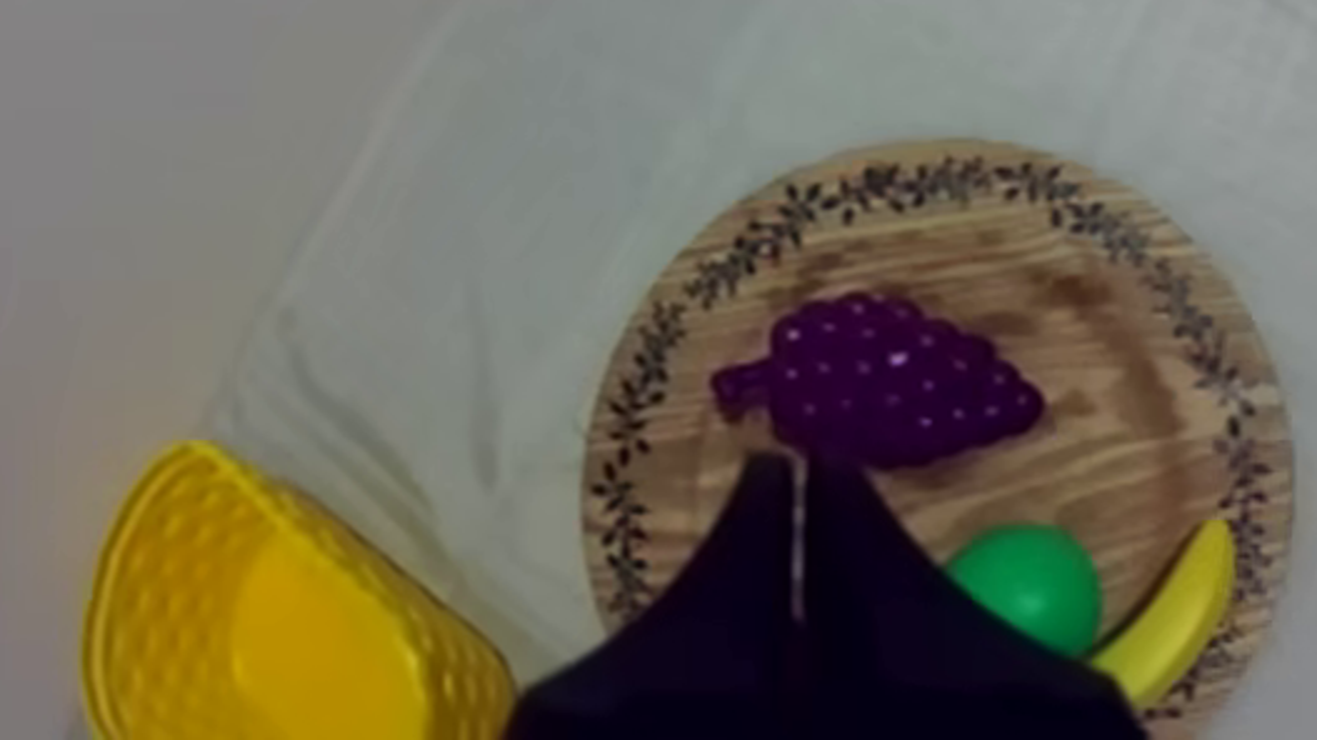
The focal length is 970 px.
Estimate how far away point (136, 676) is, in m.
0.419
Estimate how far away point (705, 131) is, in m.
0.497
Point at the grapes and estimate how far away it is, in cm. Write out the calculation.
Pixel: (883, 376)
Edge pixels: (770, 338), (1004, 439)
Apparent span = √((1004 − 770)² + (439 − 338)²) = 255 px
Actual span ≈ 10.9 cm
Distance from the camera = focal length × actual span ÷ apparent span = 970 × 10.9 ÷ 255 = 41.5 cm
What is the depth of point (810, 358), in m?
0.399
